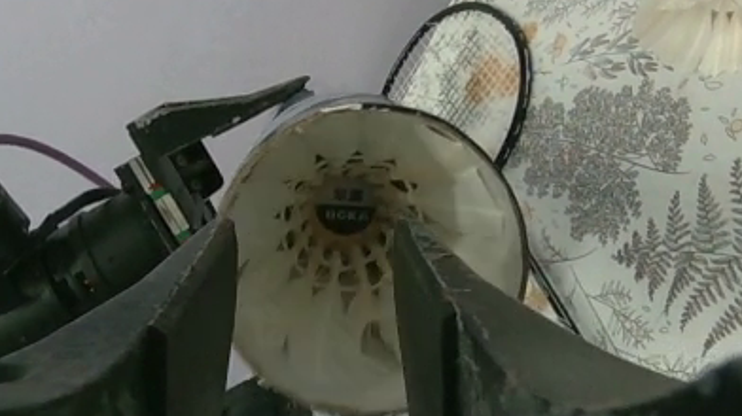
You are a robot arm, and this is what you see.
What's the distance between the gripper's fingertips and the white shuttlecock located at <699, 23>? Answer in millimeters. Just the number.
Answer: 317
